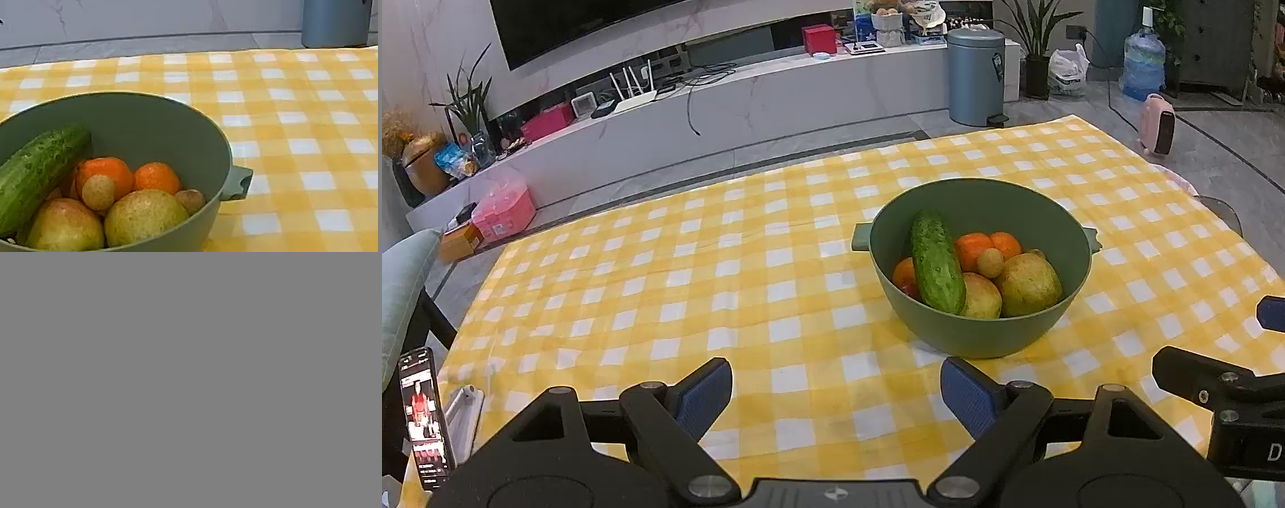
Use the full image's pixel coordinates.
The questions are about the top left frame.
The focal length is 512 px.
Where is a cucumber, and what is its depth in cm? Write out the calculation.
Position in the image: (33, 179)
Endpoints: (9, 158), (50, 192)
Apparent size = sqrt((50 - 9)**2 + (192 - 158)**2) = 53 px
Physical size ~ 3.7 cm
Distance = focal length * physical size / apparent size = 512 * 3.7 / 53 = 35.7 cm
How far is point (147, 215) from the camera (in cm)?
33.9
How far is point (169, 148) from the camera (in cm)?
43.2
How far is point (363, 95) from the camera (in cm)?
58.8
